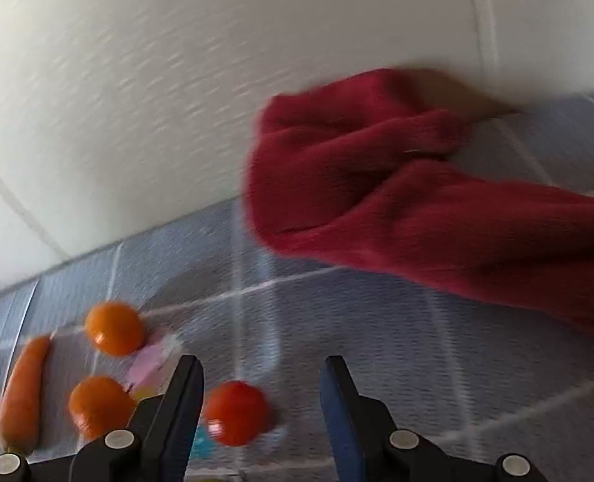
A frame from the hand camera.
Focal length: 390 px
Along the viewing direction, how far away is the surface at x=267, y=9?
About 20 cm
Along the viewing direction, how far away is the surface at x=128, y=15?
About 19 cm
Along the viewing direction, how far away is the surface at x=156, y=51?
About 21 cm
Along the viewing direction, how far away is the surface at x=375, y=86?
About 21 cm
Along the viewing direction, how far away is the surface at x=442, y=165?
About 18 cm
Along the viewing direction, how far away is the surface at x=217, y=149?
About 27 cm
